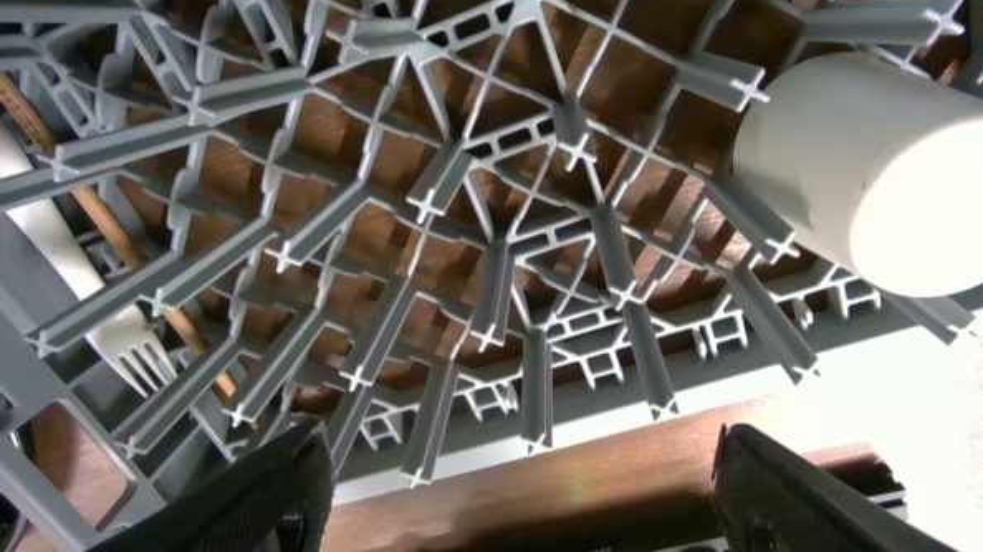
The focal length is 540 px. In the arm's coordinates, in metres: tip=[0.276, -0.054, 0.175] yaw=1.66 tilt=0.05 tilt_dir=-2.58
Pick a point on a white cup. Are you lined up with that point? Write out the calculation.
White cup: at (887, 172)
Going straight down, the gripper lands at: (534, 198)
Gap right in the image ≈ 0.100 m
Gap up in the image ≈ 0.033 m
Image right, in the arm's axes = (cos(yaw), sin(yaw)) = (cos(1.66), sin(1.66)) = (-0.089, 0.996)
Image up, in the arm's axes = (-sin(yaw), cos(yaw)) = (-0.996, -0.089)
Move = gap right × image right + gap up × image up = 0.100 × (-0.089, 0.996) + 0.033 × (-0.996, -0.089) = (-0.042, 0.097) m
New position = tip + move = (0.276, -0.054) + (-0.042, 0.097) = (0.234, 0.043) m
Distance to move = √((-0.042)² + 0.097²) = 0.106 m
Lined up (within 0.02 m)? 0.106 ≥ 0.02, so no
